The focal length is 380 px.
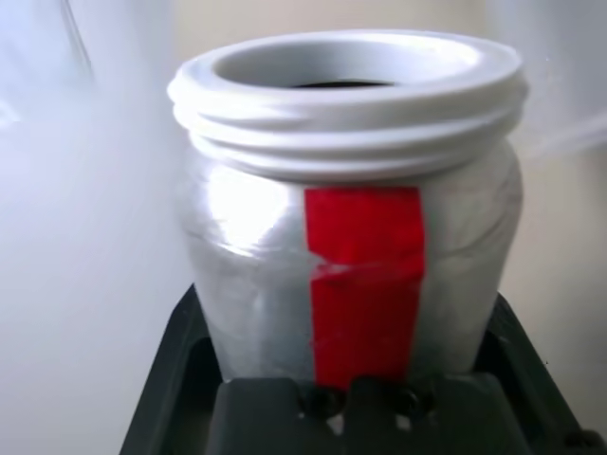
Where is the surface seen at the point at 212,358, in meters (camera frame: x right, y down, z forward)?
(-0.021, 0.029, 0.085)

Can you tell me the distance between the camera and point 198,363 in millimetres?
80

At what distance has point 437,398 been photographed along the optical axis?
60mm

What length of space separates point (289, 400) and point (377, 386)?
14 mm

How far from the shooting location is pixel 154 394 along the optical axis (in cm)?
7.0

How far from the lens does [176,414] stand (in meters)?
0.068

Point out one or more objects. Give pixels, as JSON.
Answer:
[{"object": "bottle", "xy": [345, 218]}]

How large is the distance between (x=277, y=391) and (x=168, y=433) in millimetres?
21

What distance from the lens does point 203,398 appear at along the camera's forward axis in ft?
0.259

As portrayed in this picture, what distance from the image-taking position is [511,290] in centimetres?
20.5

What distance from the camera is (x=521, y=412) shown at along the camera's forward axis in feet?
0.231

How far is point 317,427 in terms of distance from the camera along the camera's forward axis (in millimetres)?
56

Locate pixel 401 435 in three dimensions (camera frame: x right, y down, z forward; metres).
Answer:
(0.014, 0.030, 0.055)

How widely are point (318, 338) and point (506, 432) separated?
0.031 metres
